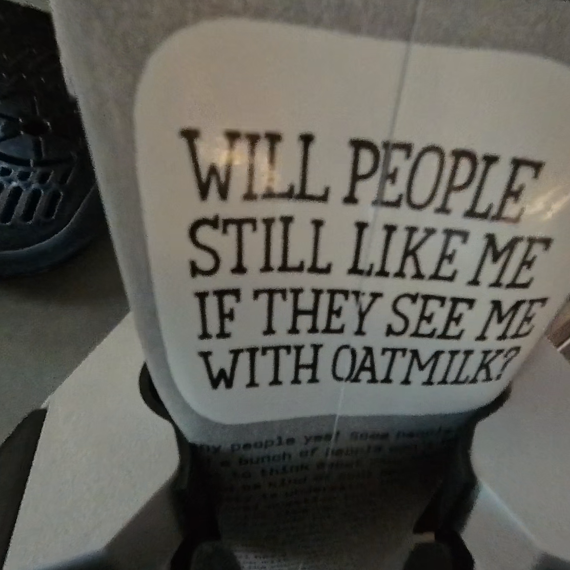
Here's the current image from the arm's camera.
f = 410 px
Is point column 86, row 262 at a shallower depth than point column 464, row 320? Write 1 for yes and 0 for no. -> 0
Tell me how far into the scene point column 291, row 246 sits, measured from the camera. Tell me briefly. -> 5.8 cm.
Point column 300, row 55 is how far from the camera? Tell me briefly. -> 4.8 cm, roughly.
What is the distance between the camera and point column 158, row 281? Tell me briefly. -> Roughly 6.1 cm.
